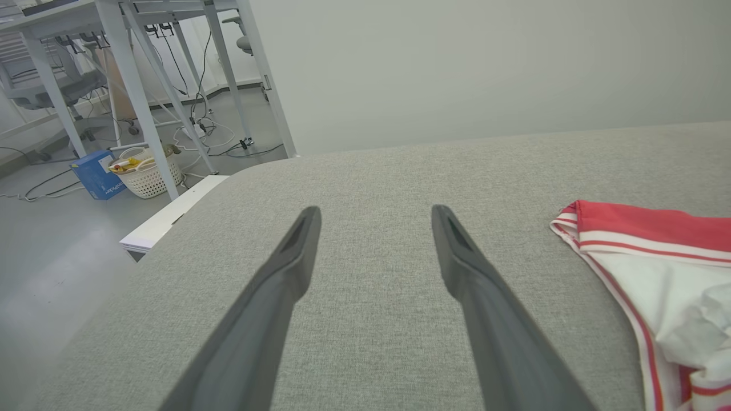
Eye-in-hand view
the white basket near (145, 174) / the garment near (657, 274) distance (m) = 1.542
the white basket near (145, 174) vs the garment near (657, 274) farther = white basket
closer to camera (the spot at (674, 169) vs the blue box near (97, 174)) = spot at (674, 169)
the spot at (500, 232) to the blue box near (97, 174) straight line (m) = 1.768
more distant: the spot at (89, 174) or the spot at (285, 223) = spot at (89, 174)
camera depth of the spot at (500, 232) (m) = 0.251
3D dist the spot at (406, 107) to the spot at (405, 371) (m) = 0.576
the spot at (406, 107) z-depth (m) = 0.649
